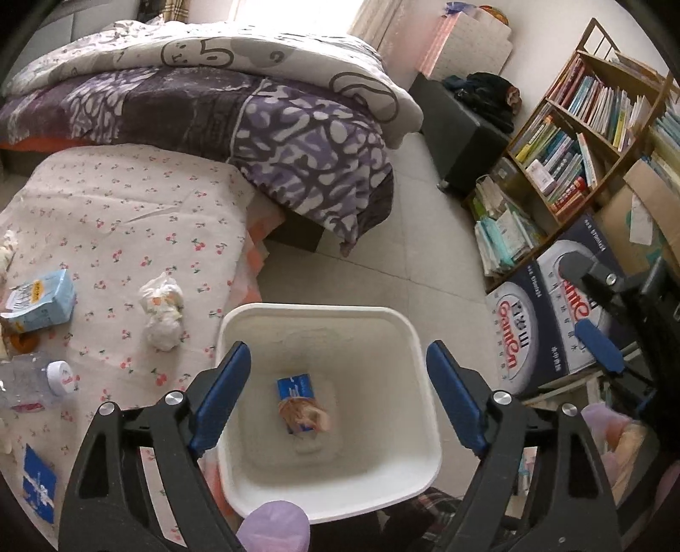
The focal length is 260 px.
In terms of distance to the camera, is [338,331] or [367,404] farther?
[367,404]

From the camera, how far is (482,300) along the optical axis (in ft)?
2.589

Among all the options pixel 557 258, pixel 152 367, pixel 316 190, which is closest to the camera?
pixel 152 367

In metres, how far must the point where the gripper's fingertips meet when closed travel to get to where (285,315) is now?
0.151

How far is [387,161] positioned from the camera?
1.465 ft

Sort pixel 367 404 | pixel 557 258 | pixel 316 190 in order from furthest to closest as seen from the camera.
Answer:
pixel 557 258
pixel 316 190
pixel 367 404

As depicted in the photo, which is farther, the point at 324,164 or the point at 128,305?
the point at 324,164

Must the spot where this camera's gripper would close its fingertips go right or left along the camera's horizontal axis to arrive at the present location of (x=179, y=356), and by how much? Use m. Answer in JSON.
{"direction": "left", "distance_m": 0.145}

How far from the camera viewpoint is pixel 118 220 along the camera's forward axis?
0.234 m

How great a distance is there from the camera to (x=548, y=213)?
2.572 ft

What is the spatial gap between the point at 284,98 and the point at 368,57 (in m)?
0.898

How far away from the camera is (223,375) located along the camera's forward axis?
0.084 m

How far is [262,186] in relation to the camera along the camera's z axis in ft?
1.353

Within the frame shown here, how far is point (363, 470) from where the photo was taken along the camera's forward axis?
31.2 cm

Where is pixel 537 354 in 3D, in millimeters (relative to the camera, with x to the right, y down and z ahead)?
(523, 202, 525)

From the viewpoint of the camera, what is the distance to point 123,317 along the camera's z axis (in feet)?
0.632

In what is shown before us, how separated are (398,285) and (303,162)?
43.1 cm

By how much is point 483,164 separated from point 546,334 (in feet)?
2.438

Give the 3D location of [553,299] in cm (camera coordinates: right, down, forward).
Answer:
(57.6, 5.9, 53.1)

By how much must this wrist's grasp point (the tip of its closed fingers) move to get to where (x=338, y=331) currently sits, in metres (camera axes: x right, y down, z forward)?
(-0.001, 0.030, 0.181)

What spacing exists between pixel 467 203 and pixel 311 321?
1.059m

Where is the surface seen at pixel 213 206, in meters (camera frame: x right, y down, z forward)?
(-0.161, -0.091, 0.299)

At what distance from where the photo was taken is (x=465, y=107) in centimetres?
92.3

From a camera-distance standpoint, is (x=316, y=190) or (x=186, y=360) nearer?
(x=186, y=360)

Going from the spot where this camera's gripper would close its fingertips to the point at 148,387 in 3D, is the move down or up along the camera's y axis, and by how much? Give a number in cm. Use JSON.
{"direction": "down", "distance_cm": 6.3}

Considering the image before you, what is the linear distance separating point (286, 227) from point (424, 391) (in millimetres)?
460

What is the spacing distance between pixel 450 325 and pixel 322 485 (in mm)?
551
